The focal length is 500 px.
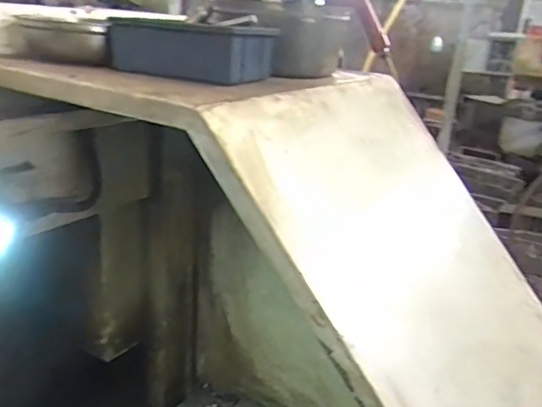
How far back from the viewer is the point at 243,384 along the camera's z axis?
1027mm

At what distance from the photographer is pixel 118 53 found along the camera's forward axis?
51.2cm

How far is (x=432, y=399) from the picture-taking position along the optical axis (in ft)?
1.287

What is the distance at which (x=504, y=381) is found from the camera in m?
0.484

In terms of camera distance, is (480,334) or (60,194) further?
(60,194)

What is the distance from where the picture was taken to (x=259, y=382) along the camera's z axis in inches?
39.47

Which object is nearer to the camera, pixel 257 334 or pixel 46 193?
pixel 46 193

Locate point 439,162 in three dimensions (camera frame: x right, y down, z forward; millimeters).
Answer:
(213, -52, 631)

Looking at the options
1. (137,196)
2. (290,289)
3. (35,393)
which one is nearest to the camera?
(290,289)

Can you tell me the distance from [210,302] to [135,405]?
0.311 m

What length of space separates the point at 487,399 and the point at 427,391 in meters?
0.084

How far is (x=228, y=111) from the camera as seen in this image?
0.381 m

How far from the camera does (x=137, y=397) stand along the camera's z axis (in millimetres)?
1096

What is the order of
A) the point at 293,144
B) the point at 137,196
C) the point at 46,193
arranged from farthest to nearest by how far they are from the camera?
the point at 137,196, the point at 46,193, the point at 293,144

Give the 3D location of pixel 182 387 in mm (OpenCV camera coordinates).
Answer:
(-188, 390, 1065)

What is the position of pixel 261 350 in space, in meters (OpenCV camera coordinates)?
(-0.018, 0.287, 0.981)

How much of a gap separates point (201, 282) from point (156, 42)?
0.604 metres

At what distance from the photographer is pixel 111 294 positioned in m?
0.914

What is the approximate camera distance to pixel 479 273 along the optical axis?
563mm

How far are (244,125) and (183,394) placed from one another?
838 mm

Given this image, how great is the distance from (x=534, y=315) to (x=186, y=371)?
0.712 metres

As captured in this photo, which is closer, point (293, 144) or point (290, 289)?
point (290, 289)

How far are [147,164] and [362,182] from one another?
0.463 metres
